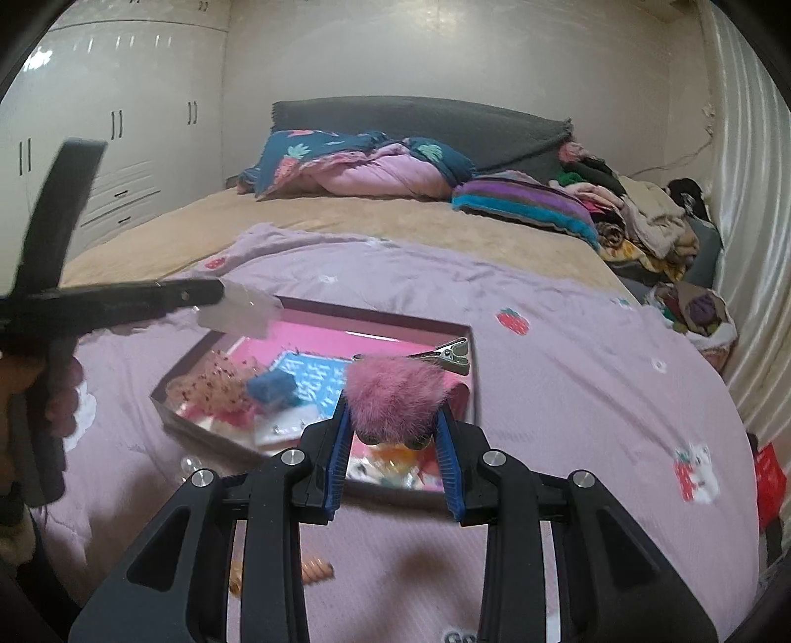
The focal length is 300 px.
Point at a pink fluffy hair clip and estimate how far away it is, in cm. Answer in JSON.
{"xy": [394, 396], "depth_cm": 10.1}
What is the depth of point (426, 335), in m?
0.385
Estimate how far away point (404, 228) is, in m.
0.845
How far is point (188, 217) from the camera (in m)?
0.995
